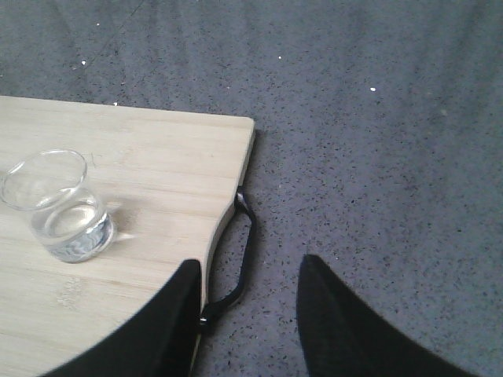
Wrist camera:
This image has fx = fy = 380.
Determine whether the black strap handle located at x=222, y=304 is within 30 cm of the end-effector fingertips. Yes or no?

Yes

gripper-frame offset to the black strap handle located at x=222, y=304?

1.9 cm left; 8.4 cm down; 9.7 cm forward

